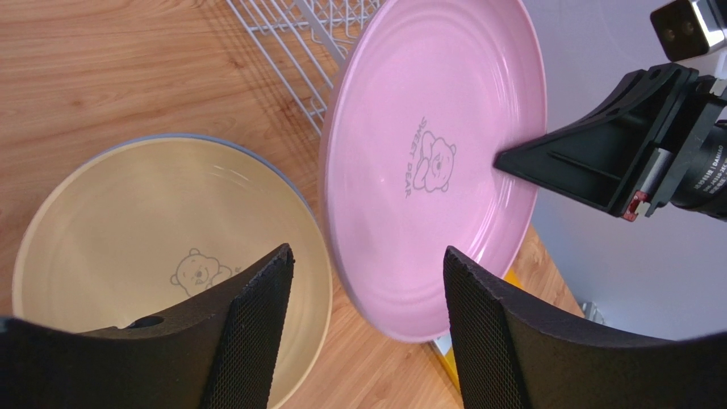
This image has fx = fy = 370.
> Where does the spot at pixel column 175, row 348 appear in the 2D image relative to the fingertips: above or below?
The spot at pixel column 175, row 348 appears below the fingertips in the 2D image.
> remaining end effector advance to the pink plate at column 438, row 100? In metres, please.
The pink plate at column 438, row 100 is 0.095 m ahead.
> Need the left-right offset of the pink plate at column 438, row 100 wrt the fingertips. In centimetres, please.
Roughly 3.8 cm to the right for the pink plate at column 438, row 100.
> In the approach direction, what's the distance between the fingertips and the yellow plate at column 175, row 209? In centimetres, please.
About 10.3 cm, forward only.
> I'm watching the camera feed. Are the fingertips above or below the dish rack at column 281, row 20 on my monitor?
The fingertips appear below the dish rack at column 281, row 20 in the image.
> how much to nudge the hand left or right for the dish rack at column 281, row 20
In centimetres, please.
Around 10.7 cm to the left.
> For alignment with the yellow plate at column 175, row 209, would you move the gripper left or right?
Hmm, left.
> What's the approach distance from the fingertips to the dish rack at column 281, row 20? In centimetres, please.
About 37.2 cm along the axis.
